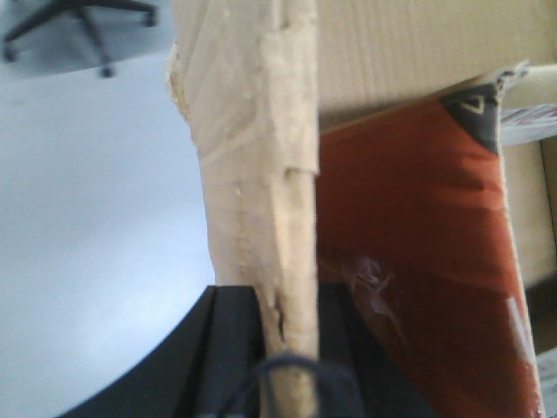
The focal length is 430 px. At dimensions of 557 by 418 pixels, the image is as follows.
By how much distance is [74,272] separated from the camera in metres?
1.052

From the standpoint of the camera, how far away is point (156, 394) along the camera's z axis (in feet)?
0.227

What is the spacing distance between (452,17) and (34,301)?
1.084 m

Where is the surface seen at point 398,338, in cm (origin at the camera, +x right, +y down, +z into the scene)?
(6.9, 7.8, 22.9)

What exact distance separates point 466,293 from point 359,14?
201 millimetres

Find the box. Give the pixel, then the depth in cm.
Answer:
[418,52], 29.8 cm

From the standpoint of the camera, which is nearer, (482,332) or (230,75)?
(230,75)

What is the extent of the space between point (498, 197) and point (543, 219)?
0.219m

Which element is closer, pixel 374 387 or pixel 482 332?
pixel 374 387

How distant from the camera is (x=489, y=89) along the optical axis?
0.474 ft

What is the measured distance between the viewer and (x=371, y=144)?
0.209 metres

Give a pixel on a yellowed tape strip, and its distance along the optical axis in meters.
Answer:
(231, 140), 0.121 meters

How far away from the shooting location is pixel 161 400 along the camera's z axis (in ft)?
0.222

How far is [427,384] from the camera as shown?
0.216 m

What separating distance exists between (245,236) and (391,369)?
0.168 feet

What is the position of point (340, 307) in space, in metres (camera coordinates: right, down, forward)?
(0.016, 0.026, 0.097)

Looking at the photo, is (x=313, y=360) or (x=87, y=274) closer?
(x=313, y=360)

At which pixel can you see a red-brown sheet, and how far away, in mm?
(409, 262), 186 mm

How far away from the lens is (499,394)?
0.163 metres

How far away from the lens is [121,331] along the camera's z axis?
1042mm
